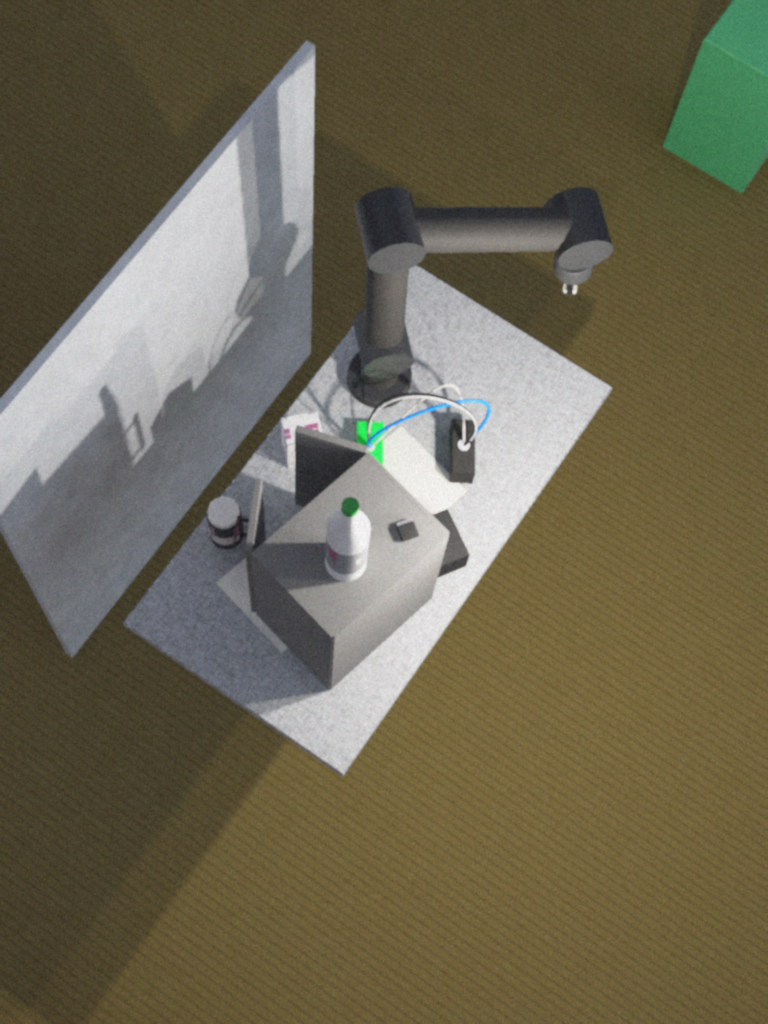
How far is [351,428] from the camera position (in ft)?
11.38

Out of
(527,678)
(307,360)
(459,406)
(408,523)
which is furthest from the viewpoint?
(307,360)

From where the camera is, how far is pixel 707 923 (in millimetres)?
3961

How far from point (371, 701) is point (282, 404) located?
1.34 m

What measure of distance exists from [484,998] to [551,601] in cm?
103.2

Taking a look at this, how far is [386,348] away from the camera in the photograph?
326.6cm

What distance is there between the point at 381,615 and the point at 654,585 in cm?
140.1

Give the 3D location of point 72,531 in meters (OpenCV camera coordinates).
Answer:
(-0.694, 0.043, 3.542)

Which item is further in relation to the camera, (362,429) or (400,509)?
(362,429)

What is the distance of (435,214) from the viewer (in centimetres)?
289.3

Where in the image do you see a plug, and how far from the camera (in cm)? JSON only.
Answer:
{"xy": [407, 530], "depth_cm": 295.0}

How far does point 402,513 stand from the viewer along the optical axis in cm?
297.2

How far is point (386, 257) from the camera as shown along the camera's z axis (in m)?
2.87

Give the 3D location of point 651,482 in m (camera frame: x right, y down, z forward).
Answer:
(0.734, -0.081, 4.361)

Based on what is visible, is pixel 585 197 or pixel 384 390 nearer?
pixel 585 197

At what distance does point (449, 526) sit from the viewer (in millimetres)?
3313

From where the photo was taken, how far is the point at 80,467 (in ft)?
10.99

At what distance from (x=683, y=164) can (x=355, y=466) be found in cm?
217.4

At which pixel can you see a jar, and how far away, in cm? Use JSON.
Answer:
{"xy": [224, 523], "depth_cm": 322.7}
